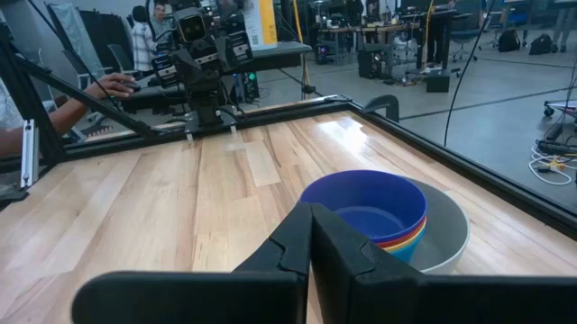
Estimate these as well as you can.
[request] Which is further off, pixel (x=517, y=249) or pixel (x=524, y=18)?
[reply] It would be pixel (x=524, y=18).
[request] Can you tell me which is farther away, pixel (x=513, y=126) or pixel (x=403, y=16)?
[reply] I think pixel (x=403, y=16).
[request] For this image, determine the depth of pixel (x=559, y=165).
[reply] I'd estimate 1.99 m.
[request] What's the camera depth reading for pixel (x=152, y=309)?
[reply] It's about 0.03 m away.
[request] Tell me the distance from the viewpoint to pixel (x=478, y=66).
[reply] The depth is 4.73 m.
